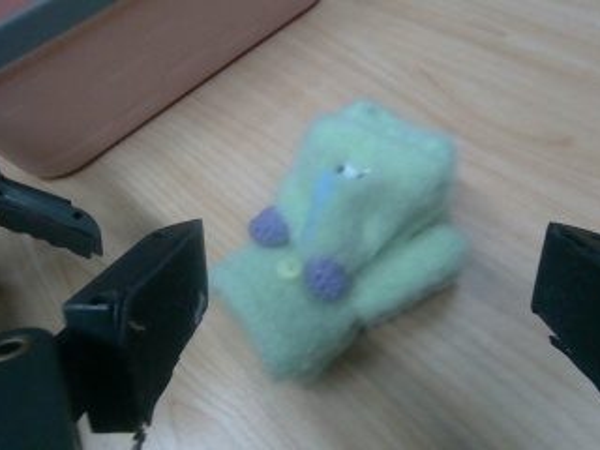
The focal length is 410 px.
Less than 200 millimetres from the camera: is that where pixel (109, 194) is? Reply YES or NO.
NO
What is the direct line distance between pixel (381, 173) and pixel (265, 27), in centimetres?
Estimated: 18.2 centimetres.
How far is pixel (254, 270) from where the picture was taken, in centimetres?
The camera is 16.6 centimetres from pixel (254, 270).
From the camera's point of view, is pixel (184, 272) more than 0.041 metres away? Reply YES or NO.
YES
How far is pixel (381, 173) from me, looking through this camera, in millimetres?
Roughly 154 millimetres.
